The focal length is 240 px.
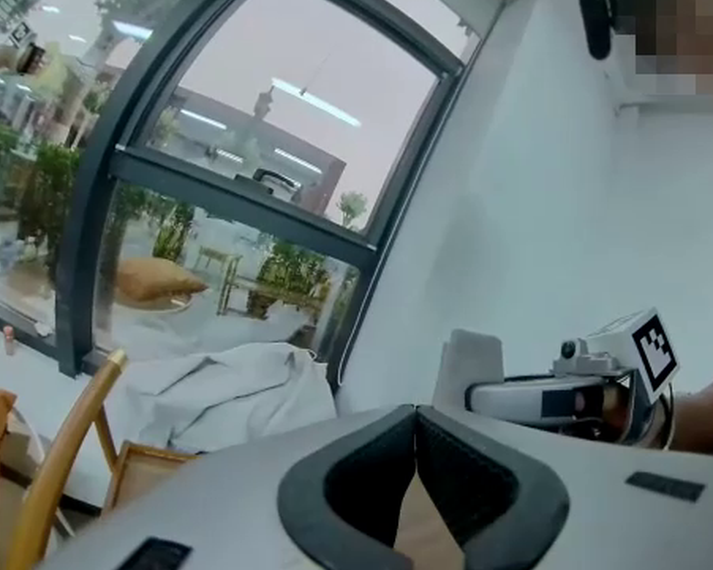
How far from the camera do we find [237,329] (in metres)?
0.895

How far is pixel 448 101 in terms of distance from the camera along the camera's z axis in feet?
2.302

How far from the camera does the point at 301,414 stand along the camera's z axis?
0.549 meters

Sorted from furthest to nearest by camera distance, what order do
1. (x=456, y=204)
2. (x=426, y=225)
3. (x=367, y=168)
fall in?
(x=367, y=168), (x=426, y=225), (x=456, y=204)

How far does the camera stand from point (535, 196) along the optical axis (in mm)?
610

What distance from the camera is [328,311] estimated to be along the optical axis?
0.995 meters

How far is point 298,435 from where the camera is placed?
0.078 m

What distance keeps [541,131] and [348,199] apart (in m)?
0.692

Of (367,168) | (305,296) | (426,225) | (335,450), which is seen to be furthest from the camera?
(305,296)

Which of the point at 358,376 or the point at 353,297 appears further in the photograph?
the point at 353,297

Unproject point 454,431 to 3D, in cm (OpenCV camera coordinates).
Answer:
(3.3, 5.4, 7.2)

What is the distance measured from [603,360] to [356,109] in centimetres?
88.0

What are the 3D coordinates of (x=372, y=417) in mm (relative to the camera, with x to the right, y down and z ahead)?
(5, 54, 90)

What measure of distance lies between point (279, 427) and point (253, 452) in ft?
1.790

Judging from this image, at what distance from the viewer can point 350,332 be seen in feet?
2.643

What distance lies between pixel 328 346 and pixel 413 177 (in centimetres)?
69.2

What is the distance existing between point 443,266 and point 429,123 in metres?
0.559

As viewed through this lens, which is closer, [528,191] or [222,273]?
[528,191]

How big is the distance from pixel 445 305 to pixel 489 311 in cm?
18.1

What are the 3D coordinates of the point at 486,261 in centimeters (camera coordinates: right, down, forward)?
(35.9, -6.9, 60.1)

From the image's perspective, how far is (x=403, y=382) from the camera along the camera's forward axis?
2.026ft

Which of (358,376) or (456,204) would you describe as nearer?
(456,204)

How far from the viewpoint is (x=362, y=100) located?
68.7 centimetres
